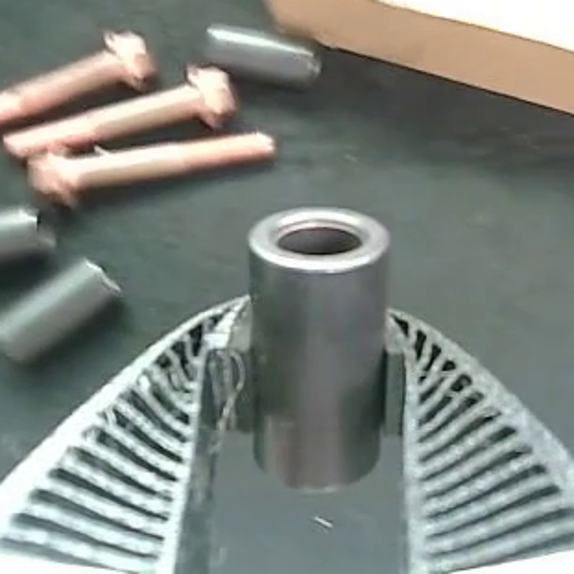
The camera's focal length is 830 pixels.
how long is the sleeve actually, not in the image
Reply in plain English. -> 41 millimetres.
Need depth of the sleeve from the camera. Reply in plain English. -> Roughly 111 millimetres from the viewpoint.
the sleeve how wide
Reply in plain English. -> That'd be about 19 millimetres.
